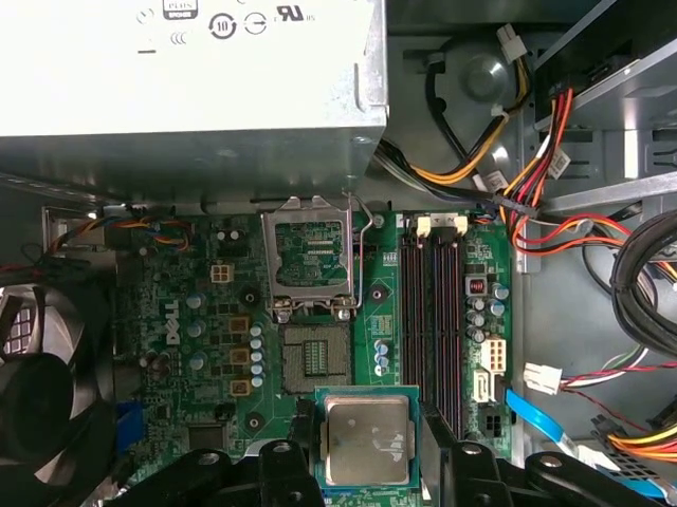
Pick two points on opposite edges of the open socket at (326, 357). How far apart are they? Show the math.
Actual span ~ 4.0 cm
Opposite edges: (283, 360), (351, 356)
Apparent span = sqrt((351 - 283)**2 + (360 - 356)**2) = 68 px
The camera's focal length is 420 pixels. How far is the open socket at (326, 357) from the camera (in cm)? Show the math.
Depth = focal length * actual span / apparent span = 420 * 4.0 / 68 = 24.7 cm
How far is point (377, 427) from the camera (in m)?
0.15
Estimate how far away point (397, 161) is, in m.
0.23
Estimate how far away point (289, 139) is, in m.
0.12
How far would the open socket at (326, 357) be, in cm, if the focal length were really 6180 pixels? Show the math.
Depth = focal length * actual span / apparent span = 6180 * 4.0 / 68 = 363.5 cm
